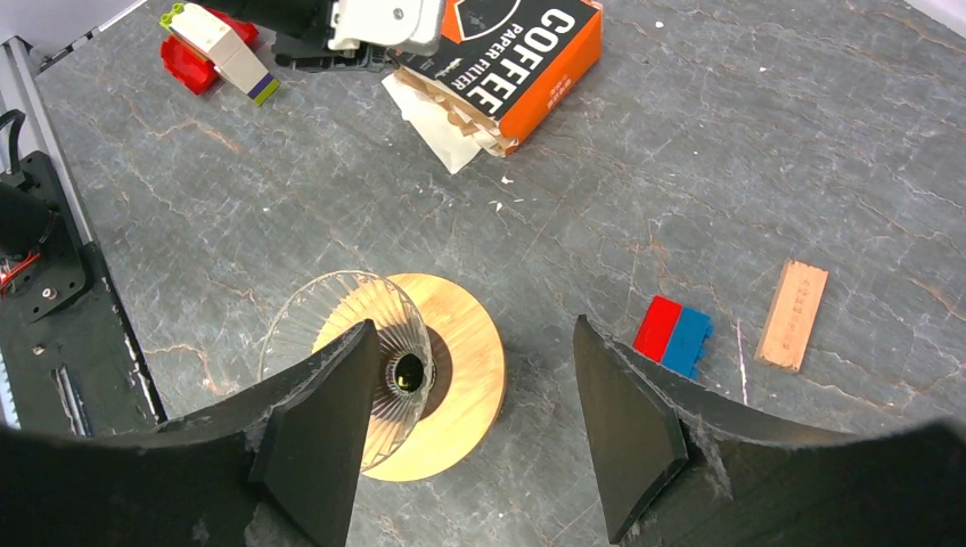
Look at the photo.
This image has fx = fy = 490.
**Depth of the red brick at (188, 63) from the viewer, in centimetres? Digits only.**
51

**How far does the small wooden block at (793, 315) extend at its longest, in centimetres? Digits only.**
7

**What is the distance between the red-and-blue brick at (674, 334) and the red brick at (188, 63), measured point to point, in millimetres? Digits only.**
538

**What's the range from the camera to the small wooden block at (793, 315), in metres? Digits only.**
0.33

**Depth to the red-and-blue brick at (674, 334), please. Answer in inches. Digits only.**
13

